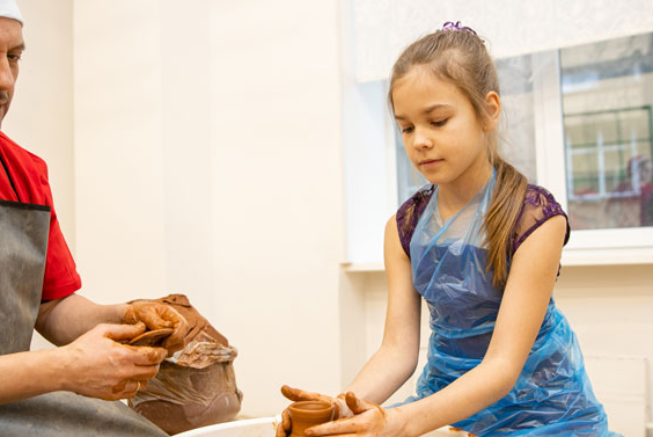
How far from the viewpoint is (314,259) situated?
129 inches

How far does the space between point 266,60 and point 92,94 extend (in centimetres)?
102

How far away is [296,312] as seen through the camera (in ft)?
10.9

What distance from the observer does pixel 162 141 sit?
3256 mm

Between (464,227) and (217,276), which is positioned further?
(217,276)

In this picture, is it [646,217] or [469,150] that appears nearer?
[469,150]

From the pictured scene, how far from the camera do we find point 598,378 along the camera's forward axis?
9.23 ft

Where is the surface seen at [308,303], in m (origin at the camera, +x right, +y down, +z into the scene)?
(-0.10, 0.46, 3.29)

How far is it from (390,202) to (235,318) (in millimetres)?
1121

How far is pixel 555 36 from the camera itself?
9.21 ft

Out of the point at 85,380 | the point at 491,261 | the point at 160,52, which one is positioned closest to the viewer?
the point at 85,380

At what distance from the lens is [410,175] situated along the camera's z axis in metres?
3.55

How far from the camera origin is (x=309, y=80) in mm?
3337

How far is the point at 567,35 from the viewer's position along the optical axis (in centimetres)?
279

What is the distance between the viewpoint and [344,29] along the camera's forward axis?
3.29 metres

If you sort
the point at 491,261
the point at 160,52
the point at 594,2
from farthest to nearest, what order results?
the point at 160,52 > the point at 594,2 > the point at 491,261

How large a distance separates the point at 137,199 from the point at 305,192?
3.01 ft

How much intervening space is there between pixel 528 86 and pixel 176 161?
1.90 metres

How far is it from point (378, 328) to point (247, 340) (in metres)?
0.75

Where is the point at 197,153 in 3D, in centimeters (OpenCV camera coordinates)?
(-75, -37, 352)

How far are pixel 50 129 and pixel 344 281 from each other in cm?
188

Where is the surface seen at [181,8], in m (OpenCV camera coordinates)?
(-0.82, -1.18, 3.47)
